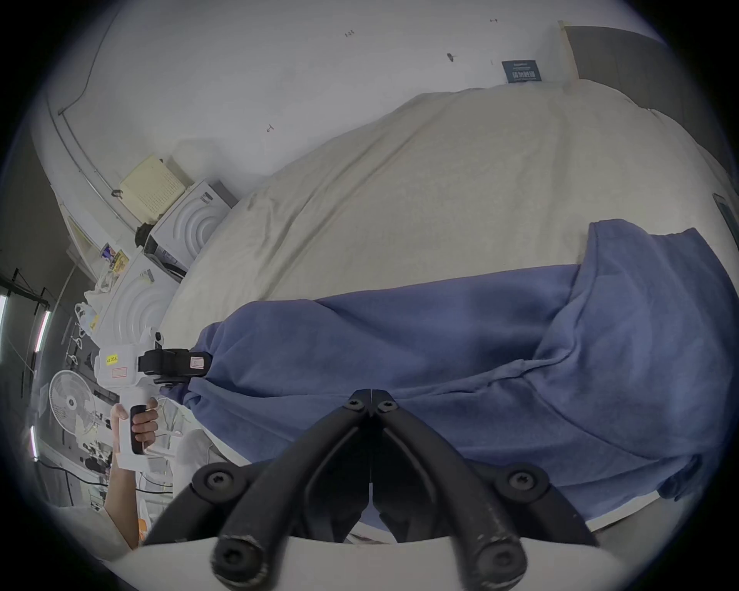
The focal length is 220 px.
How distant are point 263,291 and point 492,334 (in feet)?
0.974

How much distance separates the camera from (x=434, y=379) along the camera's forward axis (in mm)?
132

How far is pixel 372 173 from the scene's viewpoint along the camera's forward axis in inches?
13.63

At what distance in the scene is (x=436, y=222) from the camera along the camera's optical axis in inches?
8.38

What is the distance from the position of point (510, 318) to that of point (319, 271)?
210 mm

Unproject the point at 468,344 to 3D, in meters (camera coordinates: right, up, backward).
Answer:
(0.064, -0.032, -0.131)

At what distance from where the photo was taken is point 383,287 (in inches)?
7.98

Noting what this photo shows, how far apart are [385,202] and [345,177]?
0.570 ft

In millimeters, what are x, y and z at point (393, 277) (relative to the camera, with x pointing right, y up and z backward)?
(23, 17, -203)

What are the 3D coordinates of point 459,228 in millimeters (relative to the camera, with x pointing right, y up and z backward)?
(88, 65, -195)

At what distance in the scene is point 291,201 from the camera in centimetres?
47.2

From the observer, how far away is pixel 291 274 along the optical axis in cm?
28.7

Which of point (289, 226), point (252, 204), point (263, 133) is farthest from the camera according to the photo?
point (263, 133)

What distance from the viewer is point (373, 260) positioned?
22.8 cm

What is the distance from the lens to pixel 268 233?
1.386 ft

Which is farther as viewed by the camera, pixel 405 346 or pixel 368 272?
pixel 368 272

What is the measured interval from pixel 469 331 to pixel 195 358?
1.156 feet

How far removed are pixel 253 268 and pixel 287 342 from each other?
0.242m

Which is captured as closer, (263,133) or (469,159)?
(469,159)

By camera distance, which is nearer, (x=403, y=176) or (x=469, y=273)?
(x=469, y=273)

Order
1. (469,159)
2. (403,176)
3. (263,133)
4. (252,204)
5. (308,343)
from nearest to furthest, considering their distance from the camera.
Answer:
(308,343) < (469,159) < (403,176) < (252,204) < (263,133)

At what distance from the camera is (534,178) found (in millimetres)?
175

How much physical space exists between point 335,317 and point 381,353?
0.053m
